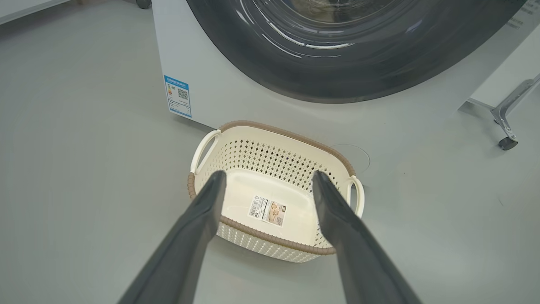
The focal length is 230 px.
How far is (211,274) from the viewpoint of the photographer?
39.9 centimetres

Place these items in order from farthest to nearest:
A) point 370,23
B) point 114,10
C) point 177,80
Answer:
point 114,10 → point 177,80 → point 370,23

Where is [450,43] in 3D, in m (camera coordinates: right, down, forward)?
(0.229, -0.138, 0.269)

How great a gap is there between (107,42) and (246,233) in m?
0.85

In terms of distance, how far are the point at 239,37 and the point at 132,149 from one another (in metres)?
0.37

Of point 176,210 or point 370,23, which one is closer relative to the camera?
point 370,23

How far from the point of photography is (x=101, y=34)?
772mm

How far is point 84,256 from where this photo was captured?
375 mm

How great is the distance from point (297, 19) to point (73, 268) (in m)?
0.55

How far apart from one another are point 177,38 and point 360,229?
0.46m

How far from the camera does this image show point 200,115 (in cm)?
55.0

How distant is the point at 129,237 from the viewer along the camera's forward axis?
407mm

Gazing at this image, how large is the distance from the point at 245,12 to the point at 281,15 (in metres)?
0.06

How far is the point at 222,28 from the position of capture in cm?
34.9

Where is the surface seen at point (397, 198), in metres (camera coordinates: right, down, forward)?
(0.335, 0.123, 0.586)

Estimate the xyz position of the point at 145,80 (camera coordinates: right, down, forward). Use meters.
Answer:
(-0.383, -0.219, 0.674)

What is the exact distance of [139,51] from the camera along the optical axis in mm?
759

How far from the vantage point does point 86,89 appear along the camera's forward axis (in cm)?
59.9

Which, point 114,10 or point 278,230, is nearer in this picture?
point 278,230

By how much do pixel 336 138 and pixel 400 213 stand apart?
0.27 meters

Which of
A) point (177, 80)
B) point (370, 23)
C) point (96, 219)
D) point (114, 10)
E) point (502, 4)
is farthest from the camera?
point (114, 10)

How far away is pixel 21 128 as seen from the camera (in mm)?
490

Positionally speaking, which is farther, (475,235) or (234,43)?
(475,235)
